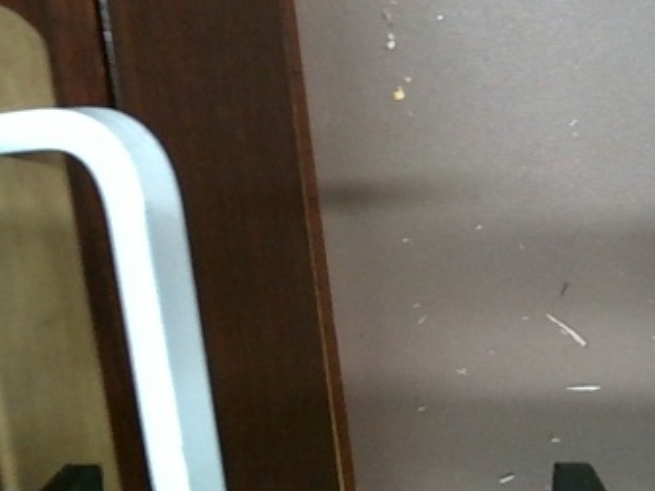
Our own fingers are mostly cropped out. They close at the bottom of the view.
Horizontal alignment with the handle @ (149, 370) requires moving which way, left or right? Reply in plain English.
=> To line up with the handle @ (149, 370), the gripper must shift left.
